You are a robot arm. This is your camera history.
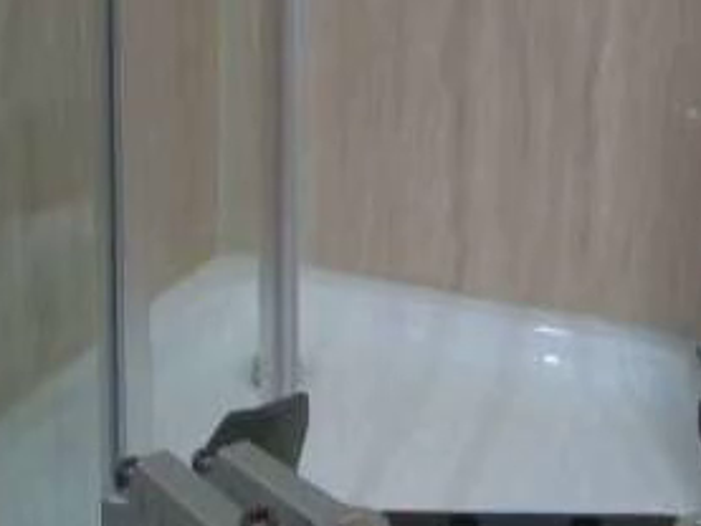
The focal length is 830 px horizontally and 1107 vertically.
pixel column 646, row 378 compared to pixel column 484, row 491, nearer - Pixel column 484, row 491
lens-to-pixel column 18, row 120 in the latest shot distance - 53.9 cm
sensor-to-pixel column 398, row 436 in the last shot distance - 104.6 cm
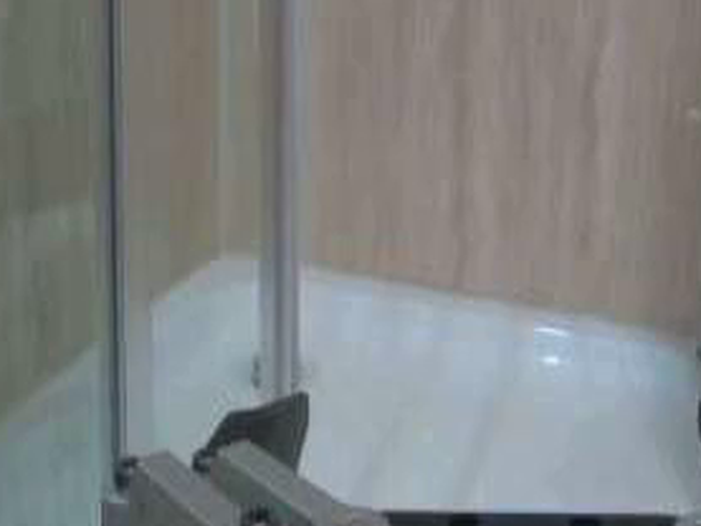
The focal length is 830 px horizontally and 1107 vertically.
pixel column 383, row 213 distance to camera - 127.9 cm
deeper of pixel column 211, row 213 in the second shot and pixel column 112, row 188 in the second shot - Pixel column 211, row 213 in the second shot
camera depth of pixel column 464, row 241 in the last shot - 124.6 cm
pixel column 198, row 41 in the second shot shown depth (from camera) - 126.3 cm
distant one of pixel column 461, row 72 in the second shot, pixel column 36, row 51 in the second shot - Pixel column 461, row 72 in the second shot
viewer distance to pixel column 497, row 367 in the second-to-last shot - 117.0 cm
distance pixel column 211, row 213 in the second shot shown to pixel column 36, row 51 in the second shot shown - 81.5 cm
